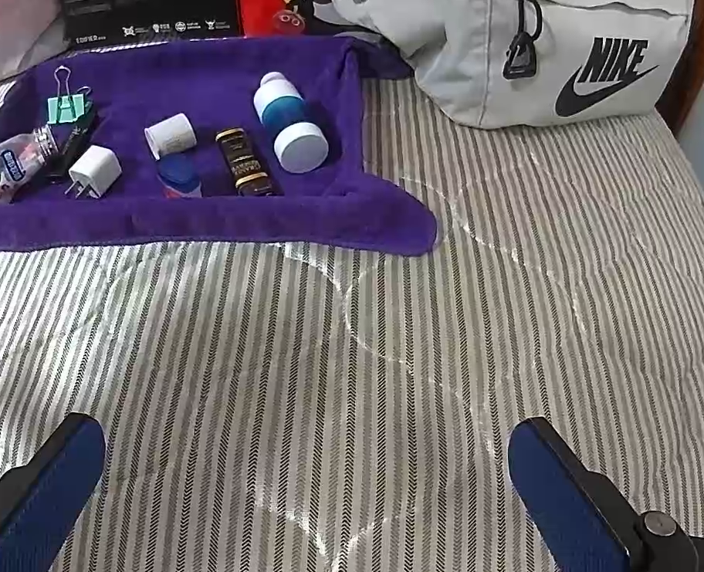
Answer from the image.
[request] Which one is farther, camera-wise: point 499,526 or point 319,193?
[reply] Point 319,193
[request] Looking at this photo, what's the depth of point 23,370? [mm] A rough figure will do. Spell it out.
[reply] Two hundred forty-three millimetres
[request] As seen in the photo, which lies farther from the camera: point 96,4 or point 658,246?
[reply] Point 96,4
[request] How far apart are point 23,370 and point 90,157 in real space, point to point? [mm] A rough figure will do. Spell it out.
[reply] One hundred sixty-two millimetres
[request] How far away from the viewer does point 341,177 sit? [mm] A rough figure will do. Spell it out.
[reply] Two hundred ninety-eight millimetres
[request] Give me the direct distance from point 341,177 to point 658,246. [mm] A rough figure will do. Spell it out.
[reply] Two hundred fifty-nine millimetres
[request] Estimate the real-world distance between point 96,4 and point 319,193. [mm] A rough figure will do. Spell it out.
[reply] Three hundred sixty-two millimetres
